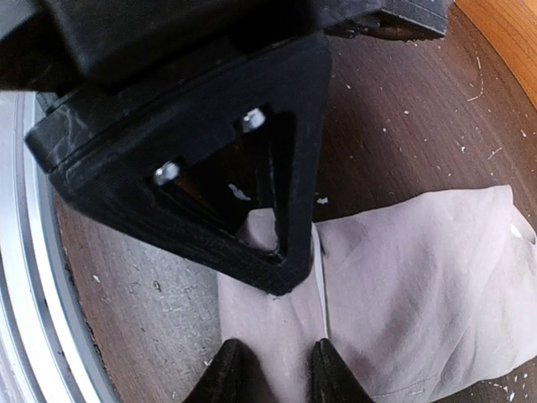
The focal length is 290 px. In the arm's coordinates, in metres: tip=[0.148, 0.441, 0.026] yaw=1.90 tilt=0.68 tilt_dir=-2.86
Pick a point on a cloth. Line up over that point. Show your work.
Cloth: at (431, 276)
Spot straight below the gripper: (276, 350)
Offset right in the picture ≈ 0.069 m
Offset up in the picture ≈ 0.023 m
Picture right, in the arm's axes = (cos(yaw), sin(yaw)) = (cos(1.90), sin(1.90)) = (-0.323, 0.946)
Picture up, in the arm's axes = (-sin(yaw), cos(yaw)) = (-0.946, -0.323)
Move = offset right · picture right + offset up · picture up = 0.069 · (-0.323, 0.946) + 0.023 · (-0.946, -0.323) = (-0.044, 0.058) m
New position = tip + move = (0.148, 0.441) + (-0.044, 0.058) = (0.104, 0.499) m
Distance to move = √((-0.044)² + 0.058²) = 0.073 m
Lined up to begin with (within 0.02 m)? 0.073 ≥ 0.02, so no
